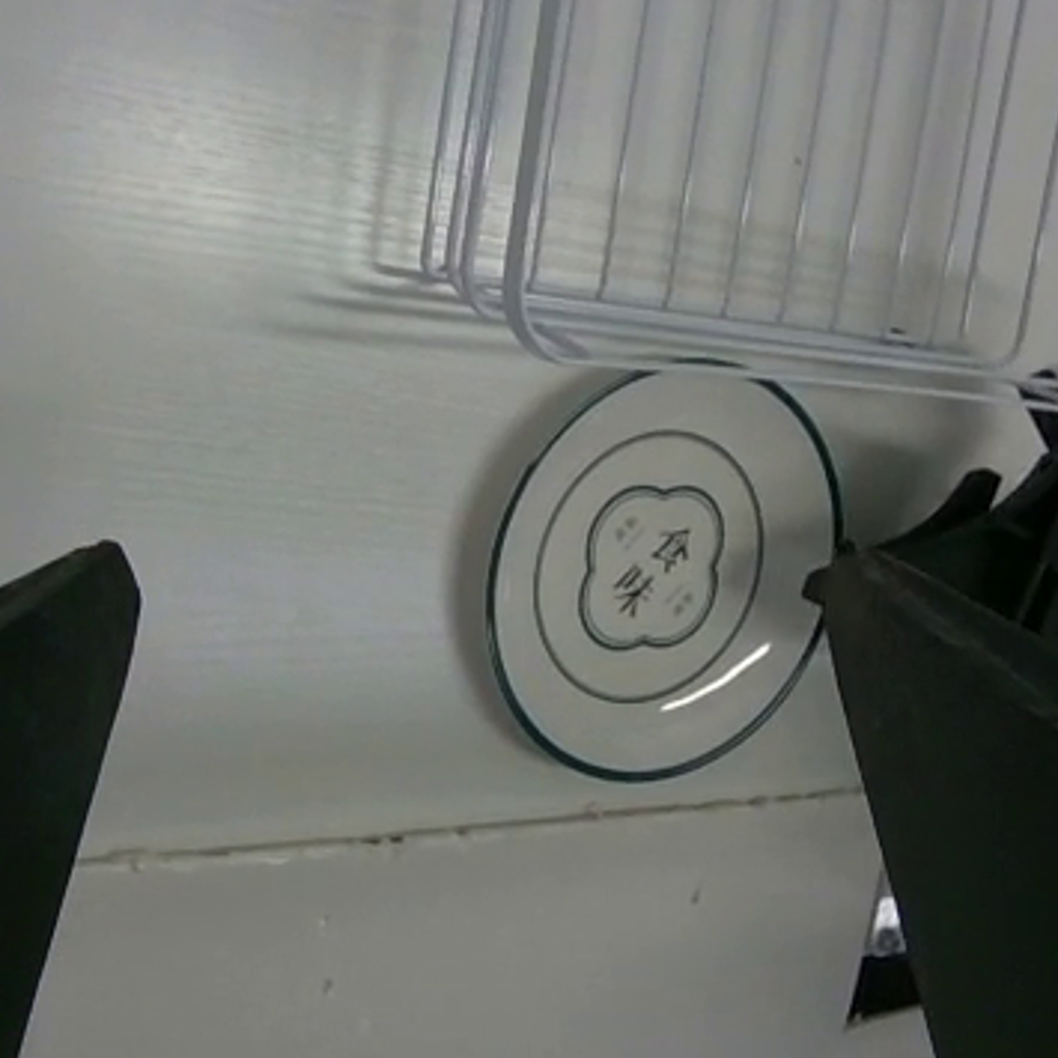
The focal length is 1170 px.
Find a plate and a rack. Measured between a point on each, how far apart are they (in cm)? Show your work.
Plate: at (672, 523), depth ≈ 49.5 cm
Rack: at (785, 126), depth ≈ 49.4 cm
Gap across the image ≈ 17.4 cm
Depth gap = 49.5 - 49.4 = 0.1 cm
Straight-line distance = √(gap across the image² + depth gap²) = √(17.4² + 0.1²) = 17.4 cm
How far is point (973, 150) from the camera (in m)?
0.552
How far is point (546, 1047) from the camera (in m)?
0.504
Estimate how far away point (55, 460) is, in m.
0.370
